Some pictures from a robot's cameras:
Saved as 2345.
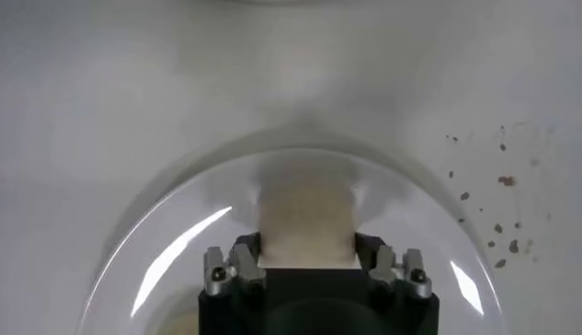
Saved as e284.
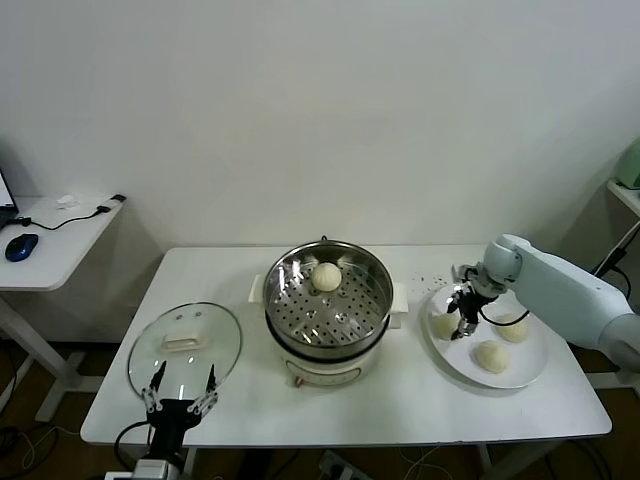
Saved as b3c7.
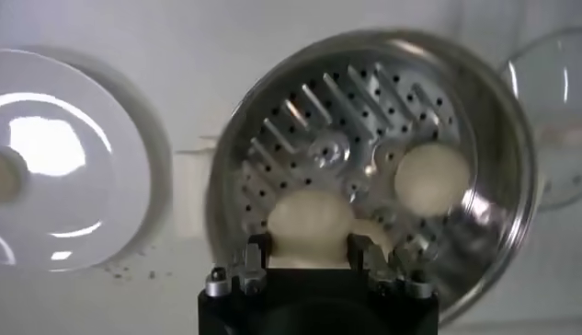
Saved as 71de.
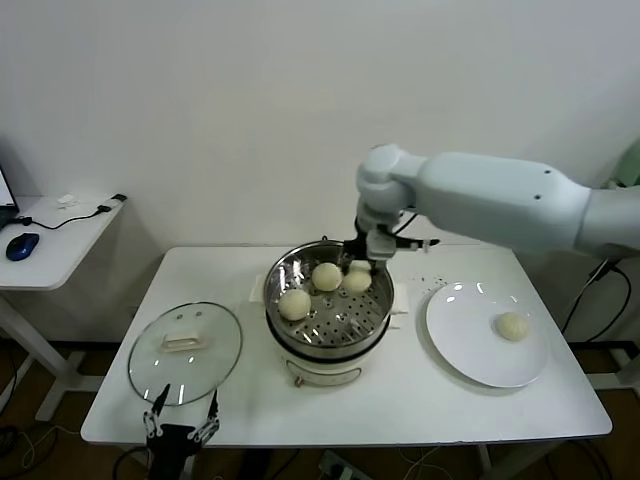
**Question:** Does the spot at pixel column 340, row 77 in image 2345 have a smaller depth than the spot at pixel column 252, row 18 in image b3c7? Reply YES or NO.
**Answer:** YES.

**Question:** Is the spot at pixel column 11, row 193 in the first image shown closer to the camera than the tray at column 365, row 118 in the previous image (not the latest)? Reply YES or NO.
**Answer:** YES.

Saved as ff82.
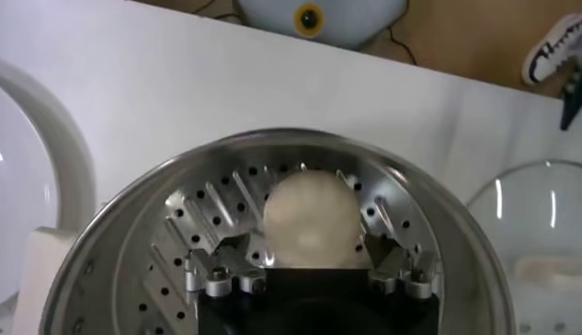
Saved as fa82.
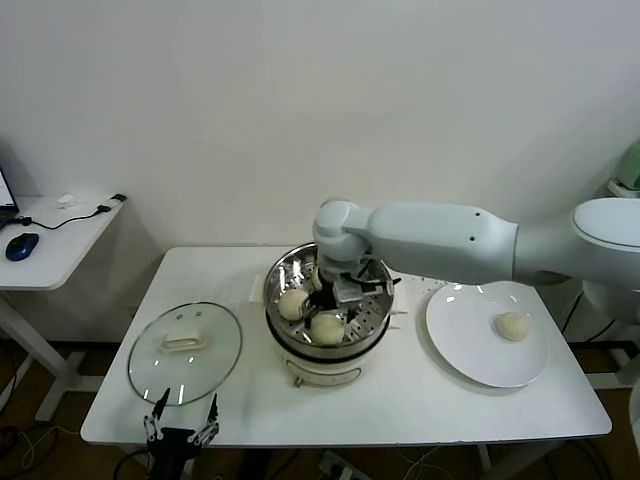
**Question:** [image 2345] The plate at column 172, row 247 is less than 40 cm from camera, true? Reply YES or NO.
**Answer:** YES.

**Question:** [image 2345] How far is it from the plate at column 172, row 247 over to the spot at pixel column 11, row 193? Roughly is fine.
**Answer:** 14 cm.

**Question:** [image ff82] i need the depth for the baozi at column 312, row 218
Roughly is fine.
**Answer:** 20 cm.

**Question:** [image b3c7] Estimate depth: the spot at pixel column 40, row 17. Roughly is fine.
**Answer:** 39 cm.

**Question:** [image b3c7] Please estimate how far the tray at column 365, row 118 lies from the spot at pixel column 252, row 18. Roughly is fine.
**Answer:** 22 cm.

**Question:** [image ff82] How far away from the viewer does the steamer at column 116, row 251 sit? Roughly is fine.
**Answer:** 22 cm.

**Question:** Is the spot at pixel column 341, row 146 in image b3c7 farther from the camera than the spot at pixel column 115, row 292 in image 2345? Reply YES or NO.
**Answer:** YES.

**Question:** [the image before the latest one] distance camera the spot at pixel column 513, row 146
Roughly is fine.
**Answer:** 41 cm.

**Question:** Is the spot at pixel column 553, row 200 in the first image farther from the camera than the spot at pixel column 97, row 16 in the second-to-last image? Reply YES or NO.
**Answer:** NO.

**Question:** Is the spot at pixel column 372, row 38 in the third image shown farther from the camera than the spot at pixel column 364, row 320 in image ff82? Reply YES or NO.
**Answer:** YES.

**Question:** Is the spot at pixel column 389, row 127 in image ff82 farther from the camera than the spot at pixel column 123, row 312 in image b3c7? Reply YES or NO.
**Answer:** NO.

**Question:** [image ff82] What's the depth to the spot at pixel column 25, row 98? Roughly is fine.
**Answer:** 36 cm.

